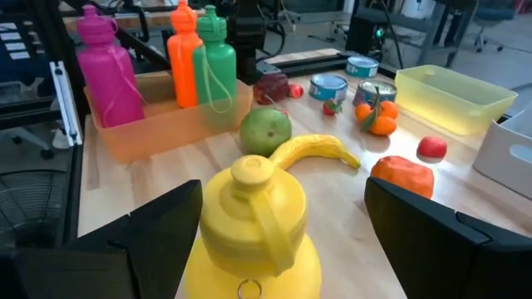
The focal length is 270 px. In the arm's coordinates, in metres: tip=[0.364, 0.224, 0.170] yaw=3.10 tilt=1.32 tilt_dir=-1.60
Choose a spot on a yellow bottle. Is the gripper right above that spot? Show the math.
Yellow bottle: at (253, 232)
Spot straight below the gripper: (291, 201)
Gap right in the image ≈ -0.016 m
Gap up in the image ≈ -0.012 m
Image right, in the arm's axes = (cos(yaw), sin(yaw)) = (cos(3.10), sin(3.10)) = (-0.999, 0.042)
Image up, in the arm's axes = (-sin(yaw), cos(yaw)) = (-0.042, -0.999)
Move = gap right · image right + gap up · image up = -0.016 · (-0.999, 0.042) + (-0.012) · (-0.042, -0.999) = (0.016, 0.011) m
Goal = tip + move = (0.364, 0.224) + (0.016, 0.011) = (0.380, 0.235) m
Distance to move = √(0.016² + 0.011²) = 0.019 m
Lined up (within 0.02 m)? 0.019 < 0.02, so yes
